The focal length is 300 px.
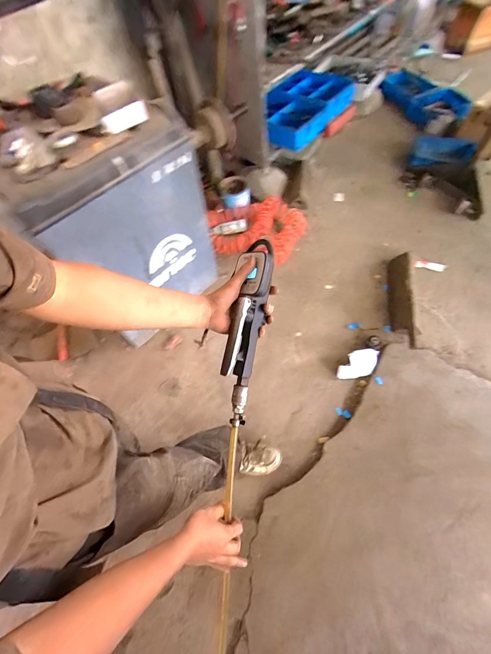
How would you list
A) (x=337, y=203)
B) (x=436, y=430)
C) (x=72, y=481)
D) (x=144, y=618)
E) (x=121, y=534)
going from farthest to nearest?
(x=337, y=203) > (x=436, y=430) > (x=144, y=618) > (x=121, y=534) > (x=72, y=481)

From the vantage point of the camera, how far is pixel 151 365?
1347 millimetres

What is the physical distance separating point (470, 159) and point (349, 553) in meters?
2.405

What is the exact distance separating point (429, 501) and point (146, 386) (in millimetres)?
1151

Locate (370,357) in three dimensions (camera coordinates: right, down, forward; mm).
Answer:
(544, 134, 1319)

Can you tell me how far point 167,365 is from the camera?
4.417 ft

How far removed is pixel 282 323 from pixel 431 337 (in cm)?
69.8

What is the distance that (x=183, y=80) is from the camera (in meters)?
1.387

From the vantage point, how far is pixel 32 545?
0.351 m

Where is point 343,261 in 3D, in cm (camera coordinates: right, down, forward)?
(51.1, -34.2, 158.0)

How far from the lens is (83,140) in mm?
839

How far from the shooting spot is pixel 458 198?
205.3 cm

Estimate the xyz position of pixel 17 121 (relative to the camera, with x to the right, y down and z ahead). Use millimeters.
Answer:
(-631, -569, 838)

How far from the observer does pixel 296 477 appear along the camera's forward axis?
1128 millimetres

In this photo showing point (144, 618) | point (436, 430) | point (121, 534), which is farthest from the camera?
point (436, 430)

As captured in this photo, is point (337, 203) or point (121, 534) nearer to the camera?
point (121, 534)

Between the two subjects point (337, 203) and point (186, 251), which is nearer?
point (186, 251)

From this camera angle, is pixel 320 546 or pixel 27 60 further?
pixel 27 60

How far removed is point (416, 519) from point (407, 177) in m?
2.059

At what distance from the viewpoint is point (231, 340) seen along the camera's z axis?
532 mm

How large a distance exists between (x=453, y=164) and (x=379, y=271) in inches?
46.40

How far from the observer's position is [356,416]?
120.7cm

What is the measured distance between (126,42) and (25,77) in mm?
505
